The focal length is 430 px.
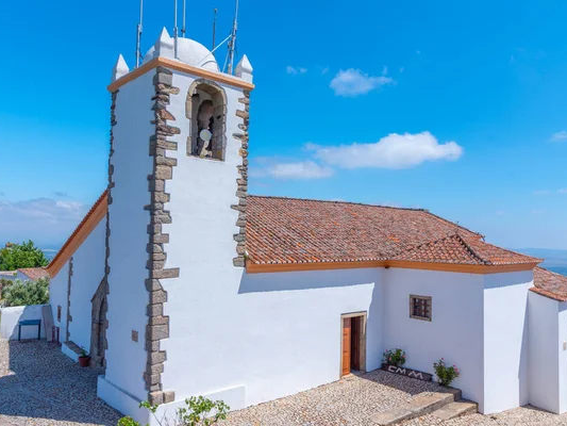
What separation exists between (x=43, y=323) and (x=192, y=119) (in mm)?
13255

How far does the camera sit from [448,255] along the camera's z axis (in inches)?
497

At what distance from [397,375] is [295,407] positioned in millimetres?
4117

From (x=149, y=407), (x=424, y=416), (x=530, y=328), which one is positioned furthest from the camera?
(x=530, y=328)

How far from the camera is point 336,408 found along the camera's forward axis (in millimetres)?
10610

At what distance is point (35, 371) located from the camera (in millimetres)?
13306

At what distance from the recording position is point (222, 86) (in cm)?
1041

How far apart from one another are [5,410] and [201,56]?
9.56 m

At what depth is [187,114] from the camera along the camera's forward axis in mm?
9835

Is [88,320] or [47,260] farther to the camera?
[47,260]

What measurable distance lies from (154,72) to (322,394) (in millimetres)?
9132

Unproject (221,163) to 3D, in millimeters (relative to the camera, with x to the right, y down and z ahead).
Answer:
(-1494, -1199, 10421)

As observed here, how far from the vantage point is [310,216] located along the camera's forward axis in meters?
16.0

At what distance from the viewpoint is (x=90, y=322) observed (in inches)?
580

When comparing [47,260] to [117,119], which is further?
[47,260]

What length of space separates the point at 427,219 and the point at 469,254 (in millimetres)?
8948

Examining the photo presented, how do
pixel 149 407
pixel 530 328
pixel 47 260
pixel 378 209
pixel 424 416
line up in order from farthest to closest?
pixel 47 260
pixel 378 209
pixel 530 328
pixel 424 416
pixel 149 407

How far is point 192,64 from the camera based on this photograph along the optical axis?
33.9ft

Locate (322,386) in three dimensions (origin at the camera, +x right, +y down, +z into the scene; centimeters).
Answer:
(112, 494, 1233)

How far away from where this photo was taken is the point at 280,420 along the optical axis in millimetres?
9860

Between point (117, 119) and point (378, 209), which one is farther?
point (378, 209)

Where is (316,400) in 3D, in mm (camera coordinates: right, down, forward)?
(849, 4841, 11136)

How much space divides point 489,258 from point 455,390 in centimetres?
373
